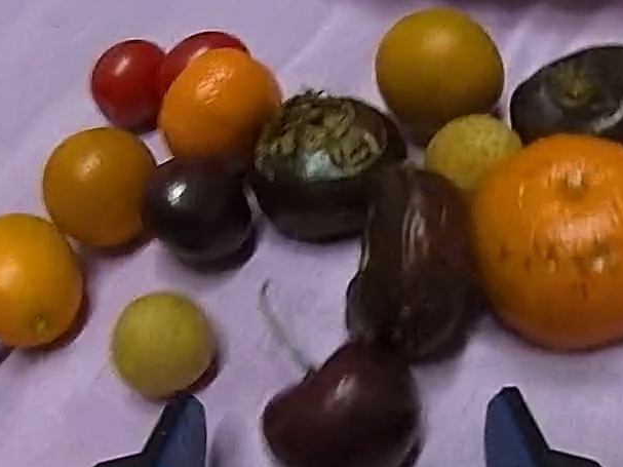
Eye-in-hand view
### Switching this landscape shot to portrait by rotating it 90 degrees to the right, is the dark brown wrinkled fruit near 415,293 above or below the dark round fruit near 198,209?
below

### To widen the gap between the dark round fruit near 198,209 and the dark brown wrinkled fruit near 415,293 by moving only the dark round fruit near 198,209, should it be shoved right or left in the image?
left

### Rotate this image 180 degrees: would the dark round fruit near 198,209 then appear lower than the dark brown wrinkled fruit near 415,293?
yes

